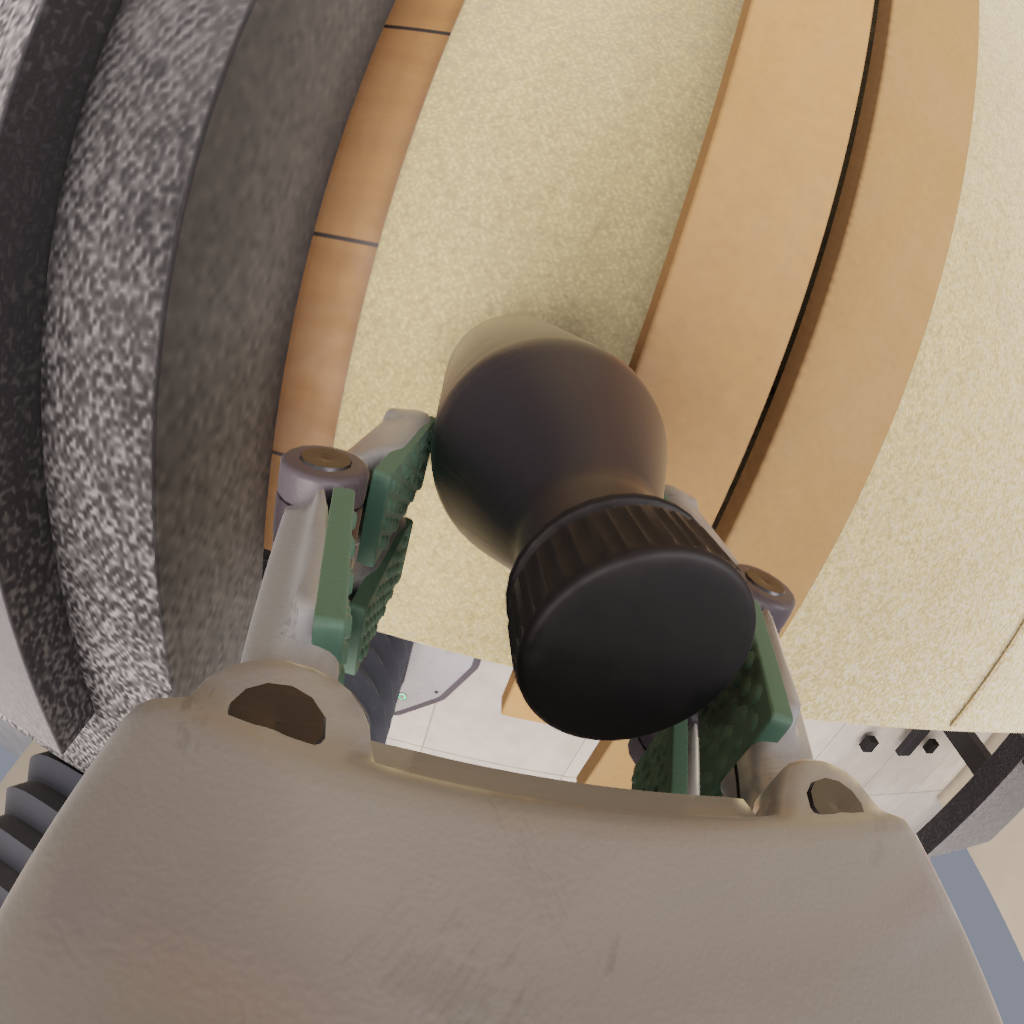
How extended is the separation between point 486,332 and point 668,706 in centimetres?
13.3

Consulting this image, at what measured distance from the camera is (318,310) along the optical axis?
0.252 m

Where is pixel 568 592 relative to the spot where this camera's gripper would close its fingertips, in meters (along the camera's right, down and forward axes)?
(0.004, -0.003, -0.074)

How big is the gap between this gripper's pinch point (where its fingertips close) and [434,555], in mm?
177

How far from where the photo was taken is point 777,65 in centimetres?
13.6

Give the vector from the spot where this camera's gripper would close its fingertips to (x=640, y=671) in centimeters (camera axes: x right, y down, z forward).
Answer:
(1.4, 0.8, -6.8)

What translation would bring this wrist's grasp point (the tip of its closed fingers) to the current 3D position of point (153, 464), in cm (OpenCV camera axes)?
(-13.9, -3.0, 3.4)

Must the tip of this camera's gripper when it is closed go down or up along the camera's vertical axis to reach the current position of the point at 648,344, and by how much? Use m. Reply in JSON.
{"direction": "up", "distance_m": 0.078}

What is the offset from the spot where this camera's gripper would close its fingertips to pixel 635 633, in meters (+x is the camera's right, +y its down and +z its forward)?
(0.012, 0.002, -0.071)

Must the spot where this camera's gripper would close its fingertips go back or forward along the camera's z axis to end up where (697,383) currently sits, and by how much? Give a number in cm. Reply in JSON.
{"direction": "forward", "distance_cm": 6.7}

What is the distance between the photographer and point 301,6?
117 mm

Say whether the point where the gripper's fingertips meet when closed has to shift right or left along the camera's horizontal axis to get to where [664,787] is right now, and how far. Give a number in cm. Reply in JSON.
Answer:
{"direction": "right", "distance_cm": 2.5}

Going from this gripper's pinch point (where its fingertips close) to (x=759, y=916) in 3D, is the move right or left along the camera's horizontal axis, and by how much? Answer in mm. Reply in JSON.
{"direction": "right", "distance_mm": 17}

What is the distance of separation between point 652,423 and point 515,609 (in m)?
0.061

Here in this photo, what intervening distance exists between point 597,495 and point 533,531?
11mm

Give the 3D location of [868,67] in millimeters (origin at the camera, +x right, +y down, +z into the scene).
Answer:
(210, -262, 167)

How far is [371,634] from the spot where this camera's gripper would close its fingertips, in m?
0.041

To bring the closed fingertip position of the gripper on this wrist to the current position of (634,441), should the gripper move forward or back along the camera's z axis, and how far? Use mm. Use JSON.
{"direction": "back", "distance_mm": 35}

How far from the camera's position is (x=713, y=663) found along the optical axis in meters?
0.062

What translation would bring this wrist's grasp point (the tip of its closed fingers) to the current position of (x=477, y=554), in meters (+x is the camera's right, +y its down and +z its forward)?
(-0.022, 0.013, 0.169)
